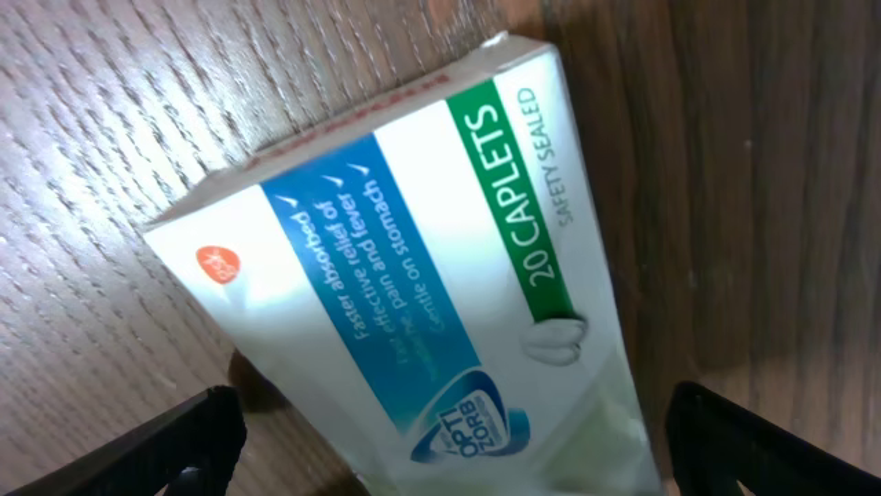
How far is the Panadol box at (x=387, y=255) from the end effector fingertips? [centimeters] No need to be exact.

5

